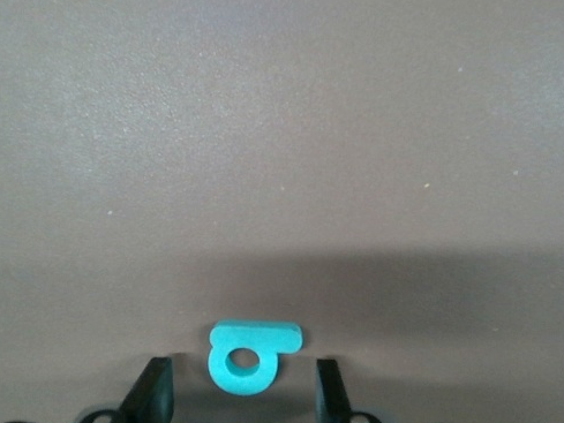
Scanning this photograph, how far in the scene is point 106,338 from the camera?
0.530 feet

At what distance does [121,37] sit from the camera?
0.519ft

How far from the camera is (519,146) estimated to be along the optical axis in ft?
0.516

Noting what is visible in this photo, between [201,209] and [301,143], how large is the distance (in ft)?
0.140

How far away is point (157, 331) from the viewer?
161 millimetres

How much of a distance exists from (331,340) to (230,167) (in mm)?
72

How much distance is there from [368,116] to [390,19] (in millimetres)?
35

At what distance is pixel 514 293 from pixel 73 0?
189 millimetres

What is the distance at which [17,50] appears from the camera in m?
0.159

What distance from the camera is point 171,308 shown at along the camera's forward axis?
16.1 cm

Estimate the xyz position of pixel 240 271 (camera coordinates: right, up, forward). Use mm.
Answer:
(-15, -22, 160)

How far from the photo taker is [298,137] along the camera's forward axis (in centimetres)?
15.8

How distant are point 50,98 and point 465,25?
14.9cm

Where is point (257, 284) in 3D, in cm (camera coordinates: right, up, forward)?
(-0.9, -2.6, 16.0)

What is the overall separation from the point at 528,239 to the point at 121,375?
155 millimetres

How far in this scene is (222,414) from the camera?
0.162m

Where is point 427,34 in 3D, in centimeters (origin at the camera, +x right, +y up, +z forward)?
(5.1, 6.2, 15.7)

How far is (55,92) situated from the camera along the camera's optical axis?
159mm
